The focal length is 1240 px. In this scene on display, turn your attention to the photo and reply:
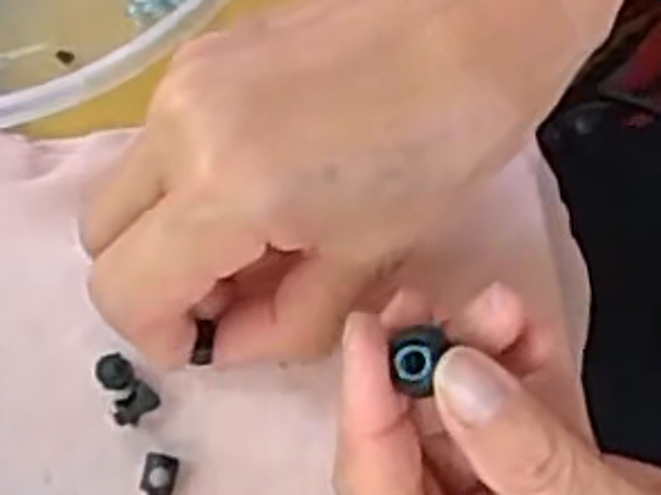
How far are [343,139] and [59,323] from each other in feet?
0.37

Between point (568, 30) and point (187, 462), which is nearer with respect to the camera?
point (568, 30)

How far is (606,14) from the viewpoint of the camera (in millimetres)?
285

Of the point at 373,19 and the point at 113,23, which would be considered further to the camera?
the point at 113,23

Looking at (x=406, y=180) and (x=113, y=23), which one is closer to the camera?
(x=406, y=180)

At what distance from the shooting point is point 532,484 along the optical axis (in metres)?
0.27

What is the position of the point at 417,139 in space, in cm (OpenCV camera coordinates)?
(1.9, -2.4, 27.4)

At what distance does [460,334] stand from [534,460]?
3.3 centimetres

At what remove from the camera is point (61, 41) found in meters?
0.35

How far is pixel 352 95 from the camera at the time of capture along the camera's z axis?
0.27m

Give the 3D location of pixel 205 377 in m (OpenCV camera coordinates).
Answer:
(-0.033, 0.034, 0.333)

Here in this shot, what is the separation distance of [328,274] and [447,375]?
4.0cm

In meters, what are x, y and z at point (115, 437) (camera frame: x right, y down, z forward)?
(-0.057, 0.050, 0.331)

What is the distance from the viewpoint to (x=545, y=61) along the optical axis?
10.97 inches

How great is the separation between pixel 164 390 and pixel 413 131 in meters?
0.11

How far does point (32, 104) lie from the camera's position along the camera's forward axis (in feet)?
1.10

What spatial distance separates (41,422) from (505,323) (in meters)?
0.13

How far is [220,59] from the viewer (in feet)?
0.89

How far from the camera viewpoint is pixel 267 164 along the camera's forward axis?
0.864ft

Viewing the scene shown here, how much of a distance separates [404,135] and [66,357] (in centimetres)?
12.1

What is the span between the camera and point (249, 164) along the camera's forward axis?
0.26 metres
